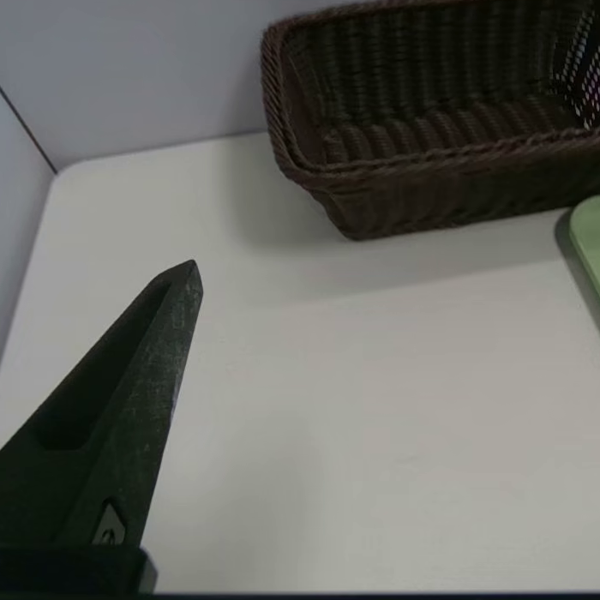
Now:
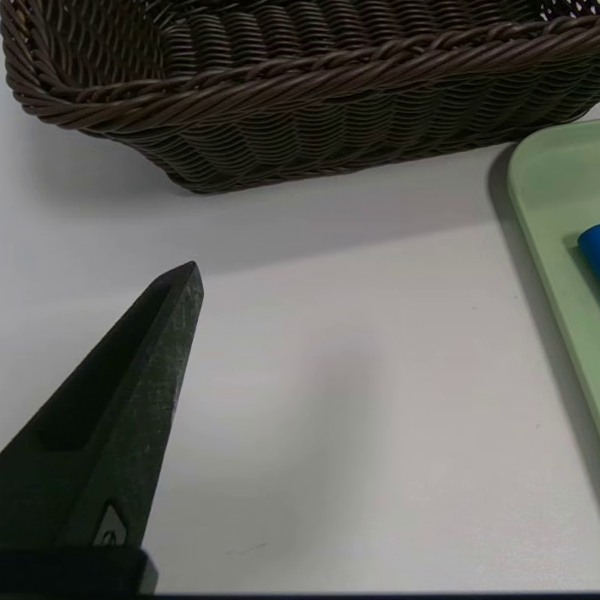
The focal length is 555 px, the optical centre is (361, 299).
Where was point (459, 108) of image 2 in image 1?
[537, 182]
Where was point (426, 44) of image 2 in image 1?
[523, 141]
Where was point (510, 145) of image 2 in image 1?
[569, 209]
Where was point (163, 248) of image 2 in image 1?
[333, 275]
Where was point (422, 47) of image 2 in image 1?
[521, 143]
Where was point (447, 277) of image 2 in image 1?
[531, 293]
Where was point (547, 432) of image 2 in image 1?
out of view
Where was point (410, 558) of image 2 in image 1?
[520, 464]
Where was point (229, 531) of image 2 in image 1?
[396, 447]
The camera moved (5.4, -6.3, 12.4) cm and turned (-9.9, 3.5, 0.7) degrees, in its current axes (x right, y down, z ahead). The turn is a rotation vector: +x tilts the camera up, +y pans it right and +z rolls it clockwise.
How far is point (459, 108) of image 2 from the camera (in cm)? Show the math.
Match in image 1: (537, 182)
Lens distortion: small
With the camera's turn undone = (537, 182) rotated by (9.9, -3.5, -0.7) degrees = (507, 78)
Parallax in x = 507 - 459 = 48 px
Pixels from centre = 507 - 361 = 146 px
Depth = (focal length * move right - pixels from centre * move ahead) / parallax = (555 * 5.4 - 146 * 12.4) / 48 = (2997 - 1810.4) / 48 = 1186.6 / 48 = 24.7 cm
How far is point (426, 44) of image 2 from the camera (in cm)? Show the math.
Match in image 1: (523, 141)
Lens distortion: small
With the camera's turn undone = (523, 141) rotated by (9.9, -3.5, -0.7) degrees = (494, 33)
Parallax in x = 494 - 426 = 68 px
Pixels from centre = 494 - 361 = 133 px
Depth = (focal length * move right - pixels from centre * move ahead) / parallax = (555 * 5.4 - 133 * 12.4) / 68 = (2997 - 1649.2) / 68 = 1347.8 / 68 = 19.8 cm
